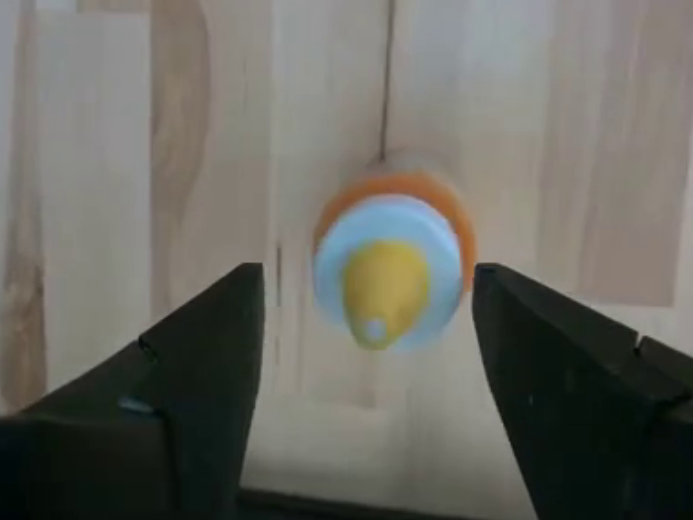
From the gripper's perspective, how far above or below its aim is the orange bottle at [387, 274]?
0.9 cm up

